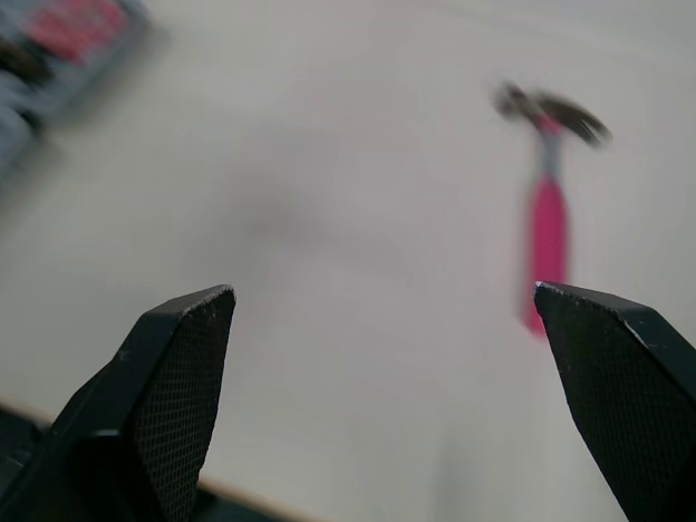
How much distance separates the camera from the surface at x=631, y=503? Give it in m. Round it. Answer in JSON. Answer: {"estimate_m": 0.07}
Distance of the surface at x=206, y=386 relative to the surface at x=631, y=503? Give it in m. Round it. Answer in JSON. Answer: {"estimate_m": 0.07}
What is the depth value of the surface at x=578, y=377? Give it in m. Round it. Answer in JSON. Answer: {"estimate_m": 0.09}
How far from the camera would you say the surface at x=96, y=110 is? Give it in m. Round it. Answer in JSON. Answer: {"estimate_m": 0.28}
Depth check: which is nearer the camera, the surface at x=669, y=384 or the surface at x=206, y=386? Answer in JSON. Answer: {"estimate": "surface at x=669, y=384"}
